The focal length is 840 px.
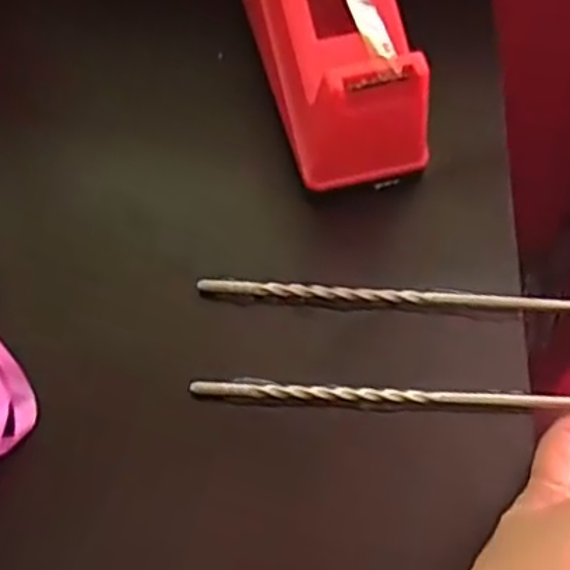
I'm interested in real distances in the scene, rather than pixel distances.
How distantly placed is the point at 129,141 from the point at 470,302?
287 millimetres

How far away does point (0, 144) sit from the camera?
557mm

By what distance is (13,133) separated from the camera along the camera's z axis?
1.828 ft

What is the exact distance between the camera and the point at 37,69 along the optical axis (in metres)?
0.551

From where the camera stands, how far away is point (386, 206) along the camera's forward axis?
0.420 meters

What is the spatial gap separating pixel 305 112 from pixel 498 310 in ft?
0.410

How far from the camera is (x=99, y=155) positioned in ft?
1.858

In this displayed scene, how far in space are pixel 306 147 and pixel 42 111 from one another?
9.33 inches

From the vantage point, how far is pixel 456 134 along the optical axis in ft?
1.411

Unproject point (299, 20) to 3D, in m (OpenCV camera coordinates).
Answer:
(0.007, -0.118, 0.391)

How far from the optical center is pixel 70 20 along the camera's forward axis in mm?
547

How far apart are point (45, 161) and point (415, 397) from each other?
0.327 m

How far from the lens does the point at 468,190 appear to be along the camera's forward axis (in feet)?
1.370

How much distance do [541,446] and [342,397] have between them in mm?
85

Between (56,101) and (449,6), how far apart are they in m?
0.258

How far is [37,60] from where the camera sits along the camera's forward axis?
0.550m

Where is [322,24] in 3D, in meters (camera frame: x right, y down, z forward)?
(0.017, -0.120, 0.401)

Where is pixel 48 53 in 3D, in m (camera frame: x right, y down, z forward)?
(-0.151, -0.146, 0.550)
